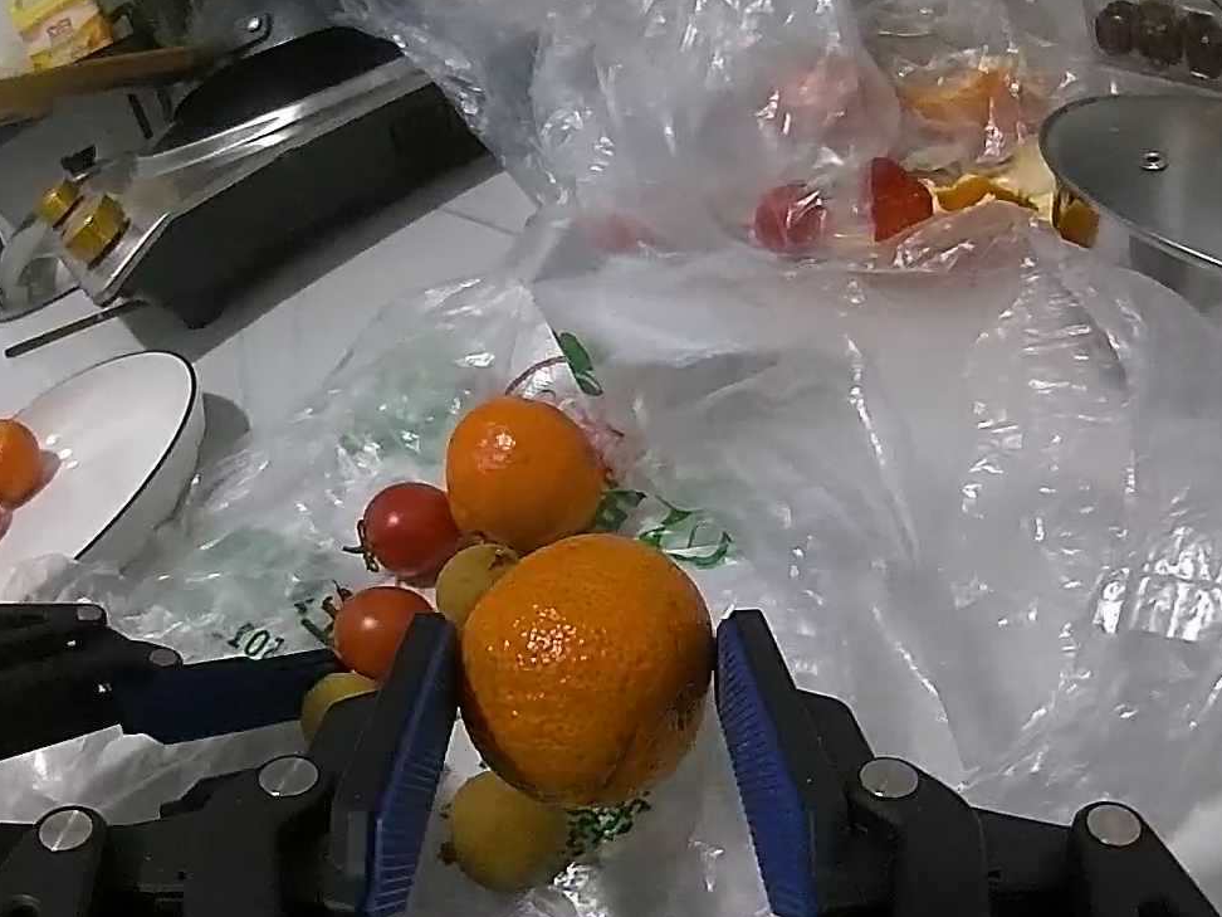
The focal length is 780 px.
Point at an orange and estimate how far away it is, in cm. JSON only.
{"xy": [592, 645], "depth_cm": 10.7}
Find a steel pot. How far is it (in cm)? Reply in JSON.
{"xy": [1213, 196], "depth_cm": 16.6}
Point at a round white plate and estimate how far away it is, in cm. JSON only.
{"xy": [117, 429], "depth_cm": 32.7}
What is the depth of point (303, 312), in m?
0.395
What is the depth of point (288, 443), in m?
0.278
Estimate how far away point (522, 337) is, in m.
0.241
